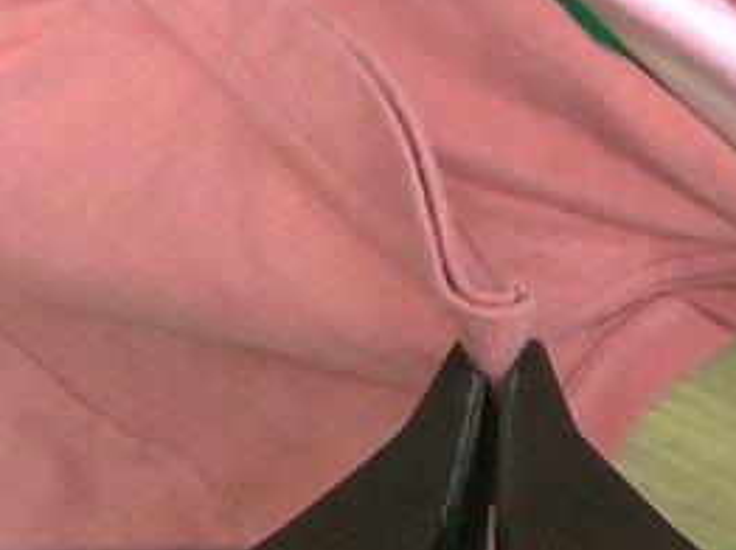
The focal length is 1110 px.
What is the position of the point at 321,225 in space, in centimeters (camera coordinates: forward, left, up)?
(20.3, 0.8, 0.9)

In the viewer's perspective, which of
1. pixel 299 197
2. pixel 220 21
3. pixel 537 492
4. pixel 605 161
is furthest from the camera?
pixel 605 161

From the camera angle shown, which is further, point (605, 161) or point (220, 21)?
point (605, 161)

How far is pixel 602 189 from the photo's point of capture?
30.1cm

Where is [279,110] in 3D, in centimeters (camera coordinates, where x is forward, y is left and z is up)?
(21.3, 1.6, 3.1)

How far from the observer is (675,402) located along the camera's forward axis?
0.347 m

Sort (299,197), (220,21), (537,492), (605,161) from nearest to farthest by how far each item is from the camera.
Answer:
(537,492) < (299,197) < (220,21) < (605,161)

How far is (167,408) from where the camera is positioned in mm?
302

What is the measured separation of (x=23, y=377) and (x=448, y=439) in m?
0.224

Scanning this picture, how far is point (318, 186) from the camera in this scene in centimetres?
20.4

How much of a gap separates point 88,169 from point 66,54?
0.040m

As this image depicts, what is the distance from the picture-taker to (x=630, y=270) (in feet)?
1.019

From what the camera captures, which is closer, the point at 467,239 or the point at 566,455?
the point at 566,455

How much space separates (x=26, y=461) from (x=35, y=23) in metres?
0.114

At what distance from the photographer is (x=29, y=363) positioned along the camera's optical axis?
1.015ft

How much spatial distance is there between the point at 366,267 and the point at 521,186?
122 millimetres

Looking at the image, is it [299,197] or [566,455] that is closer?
[566,455]

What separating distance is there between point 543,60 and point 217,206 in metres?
0.114

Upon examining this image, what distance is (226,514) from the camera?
1.017 feet

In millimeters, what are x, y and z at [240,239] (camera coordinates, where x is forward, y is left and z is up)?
(216, 24, 7)

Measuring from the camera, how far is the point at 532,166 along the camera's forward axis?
11.97 inches

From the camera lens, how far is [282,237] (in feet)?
0.687

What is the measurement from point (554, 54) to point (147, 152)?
0.375ft
